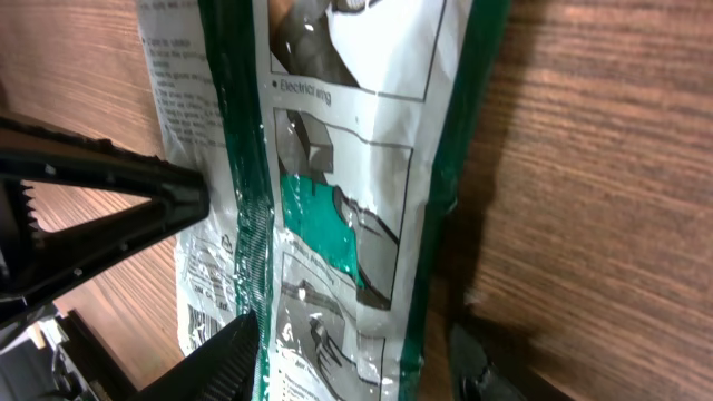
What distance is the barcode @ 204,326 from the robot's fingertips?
That's about 10.4 cm.
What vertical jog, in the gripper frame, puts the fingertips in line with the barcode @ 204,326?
Move 5.3 cm down.
